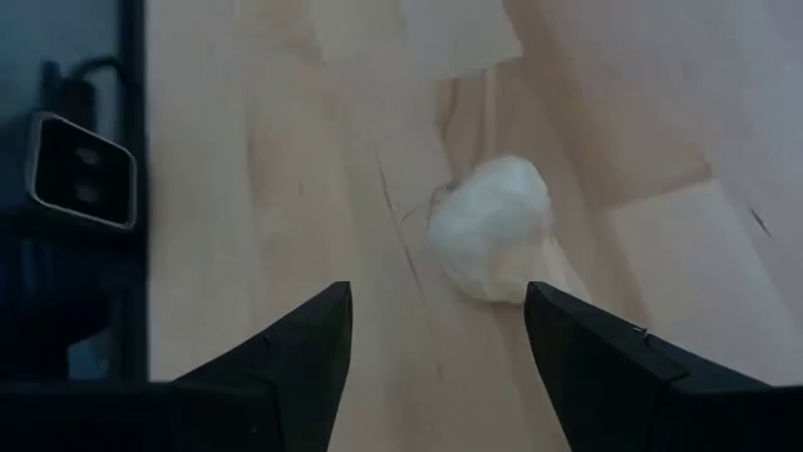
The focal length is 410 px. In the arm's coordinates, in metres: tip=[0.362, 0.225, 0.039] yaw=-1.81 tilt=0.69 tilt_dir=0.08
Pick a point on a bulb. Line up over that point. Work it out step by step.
Bulb: at (491, 229)
Where the gripper would land: (464, 312)
Gap right in the image ~ 0.013 m
Gap up in the image ~ 0.022 m
Image right, in the arm's axes = (cos(yaw), sin(yaw)) = (cos(-1.81), sin(-1.81)) = (-0.237, -0.972)
Image up, in the arm's axes = (-sin(yaw), cos(yaw)) = (0.972, -0.237)
Move = gap right * image right + gap up * image up = 0.013 * (-0.237, -0.972) + 0.022 * (0.972, -0.237) = (0.018, -0.018) m
Target = tip + move = (0.362, 0.225) + (0.018, -0.018) = (0.380, 0.207) m
Length of the move = sqrt(0.018**2 + (-0.018)**2) = 0.025 m
Lined up before moving (within 0.02 m)? 0.025 >= 0.02, so no
